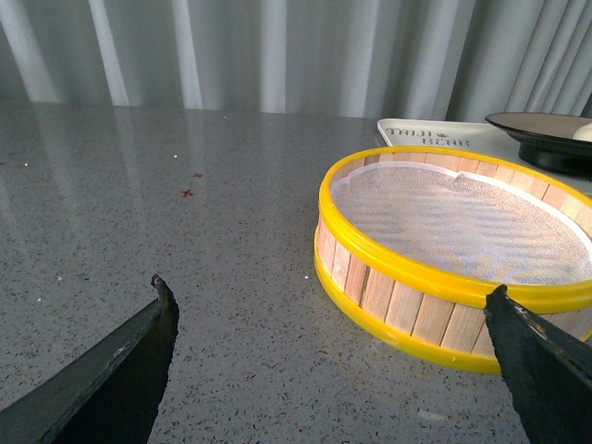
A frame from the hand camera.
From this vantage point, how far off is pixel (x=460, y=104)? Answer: ~71.0 centimetres.
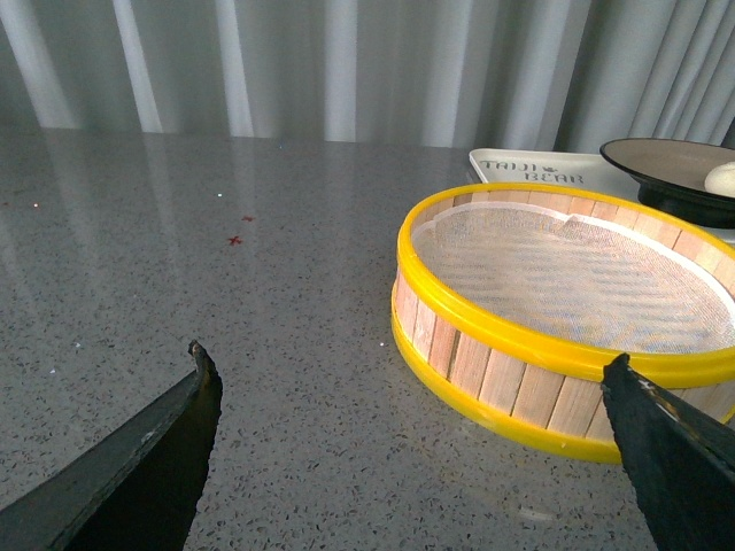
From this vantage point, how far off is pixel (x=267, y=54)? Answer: ~64.4 centimetres.
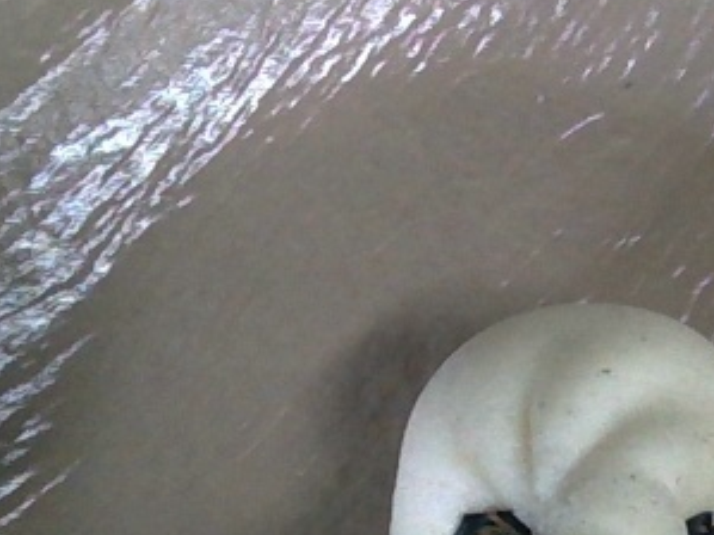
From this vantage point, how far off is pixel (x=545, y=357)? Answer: ~9.4 centimetres.
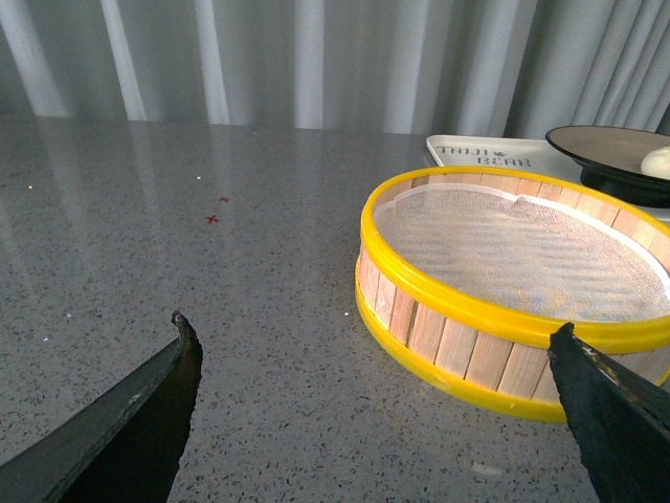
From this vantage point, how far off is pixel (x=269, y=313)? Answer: ~29.5 centimetres.
